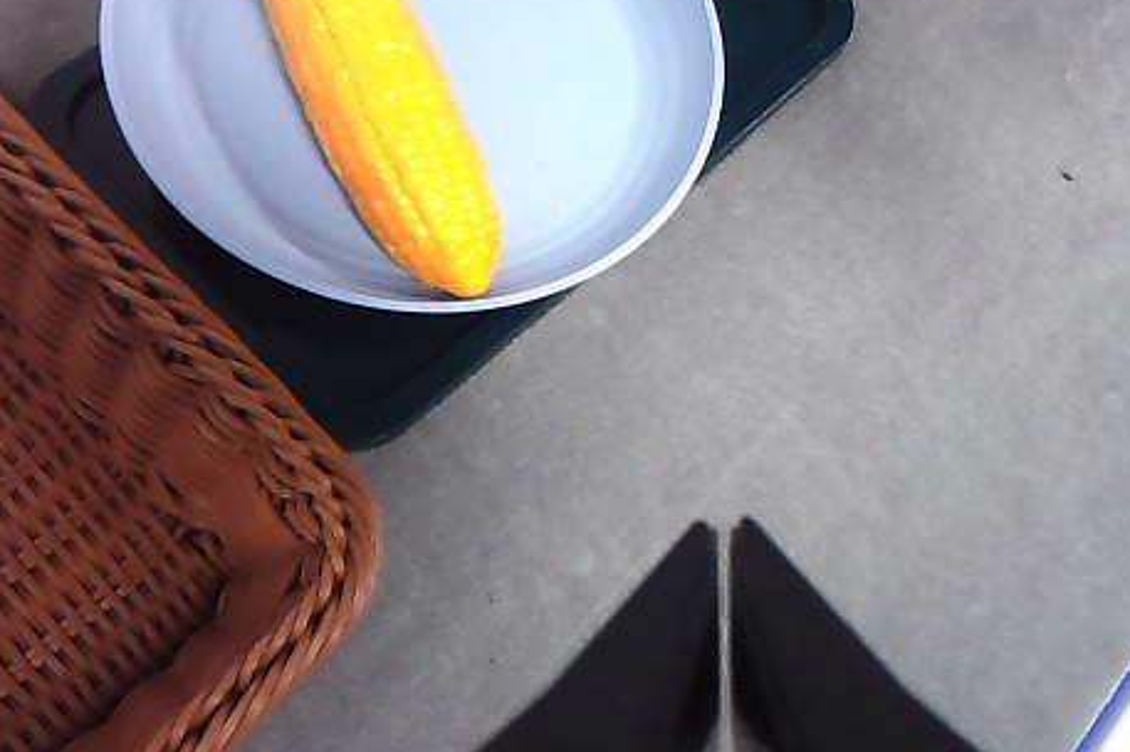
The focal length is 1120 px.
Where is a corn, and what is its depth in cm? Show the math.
Pixel: (386, 117)
Endpoints: (314, 132), (444, 72)
Span in pixels = √((444 - 314)² + (132 - 72)²) = 143 px
Real span ≈ 4.6 cm
Depth = focal length × real span / span in pixels = 1120 × 4.6 / 143 = 36.0 cm
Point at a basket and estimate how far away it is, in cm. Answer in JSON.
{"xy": [149, 540], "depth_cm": 32.6}
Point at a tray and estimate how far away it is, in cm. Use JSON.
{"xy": [369, 372], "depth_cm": 36.6}
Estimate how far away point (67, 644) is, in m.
0.310
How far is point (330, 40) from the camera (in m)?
0.366
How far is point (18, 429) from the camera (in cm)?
32.6
